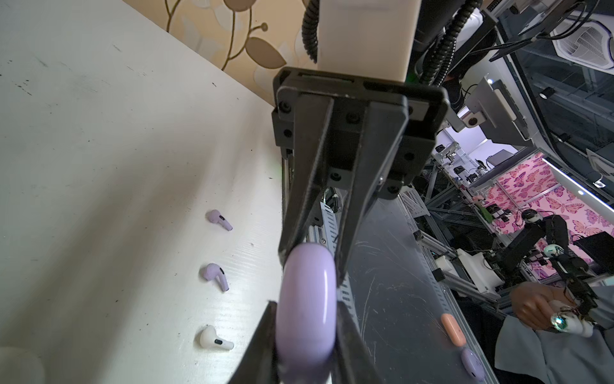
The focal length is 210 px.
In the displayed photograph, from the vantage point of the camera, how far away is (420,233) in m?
0.68

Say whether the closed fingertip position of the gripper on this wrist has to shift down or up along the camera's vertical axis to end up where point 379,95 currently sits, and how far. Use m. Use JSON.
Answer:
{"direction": "up", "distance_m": 0.101}

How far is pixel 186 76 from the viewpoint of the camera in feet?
1.36

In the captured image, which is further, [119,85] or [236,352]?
[119,85]

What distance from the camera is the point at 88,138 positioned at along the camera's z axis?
232 millimetres

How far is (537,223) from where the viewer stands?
22.73 inches

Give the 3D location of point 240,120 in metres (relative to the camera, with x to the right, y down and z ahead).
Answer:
(-0.137, -0.137, 0.446)

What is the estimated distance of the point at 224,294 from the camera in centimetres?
22.6

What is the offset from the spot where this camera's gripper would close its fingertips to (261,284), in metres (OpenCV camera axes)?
(-0.055, 0.056, 0.164)

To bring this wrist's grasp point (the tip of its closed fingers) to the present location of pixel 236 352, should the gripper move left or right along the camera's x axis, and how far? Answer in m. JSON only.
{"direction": "left", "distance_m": 0.066}

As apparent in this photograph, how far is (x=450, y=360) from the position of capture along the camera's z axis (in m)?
0.41

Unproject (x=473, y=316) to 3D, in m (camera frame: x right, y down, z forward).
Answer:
(0.567, 0.398, 0.729)

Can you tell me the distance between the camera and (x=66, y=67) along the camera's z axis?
26.4 centimetres

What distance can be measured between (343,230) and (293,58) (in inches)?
23.47

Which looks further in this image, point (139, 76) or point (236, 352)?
point (139, 76)

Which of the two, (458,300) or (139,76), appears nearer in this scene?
(139,76)

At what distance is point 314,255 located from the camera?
8.8 cm

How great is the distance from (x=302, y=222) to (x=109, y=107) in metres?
0.31

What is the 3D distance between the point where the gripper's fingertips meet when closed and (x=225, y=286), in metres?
0.16

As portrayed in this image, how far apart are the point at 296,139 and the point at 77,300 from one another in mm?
199

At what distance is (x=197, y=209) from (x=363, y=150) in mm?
230

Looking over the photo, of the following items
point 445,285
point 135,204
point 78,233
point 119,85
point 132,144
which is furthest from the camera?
point 445,285

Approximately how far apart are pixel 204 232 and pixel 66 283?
112mm

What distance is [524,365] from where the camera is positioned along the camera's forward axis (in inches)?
25.54

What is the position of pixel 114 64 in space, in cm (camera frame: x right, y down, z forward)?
(-28.4, -17.5, 31.6)

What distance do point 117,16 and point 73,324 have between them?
482 mm

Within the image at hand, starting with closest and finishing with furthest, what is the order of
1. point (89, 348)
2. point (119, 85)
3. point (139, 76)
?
point (89, 348) → point (119, 85) → point (139, 76)
